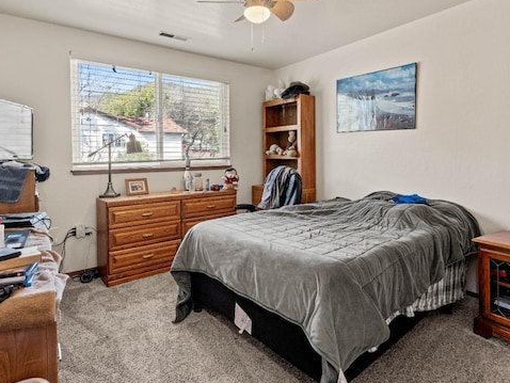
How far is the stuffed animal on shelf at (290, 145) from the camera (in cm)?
440.2
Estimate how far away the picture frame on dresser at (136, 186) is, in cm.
365.8
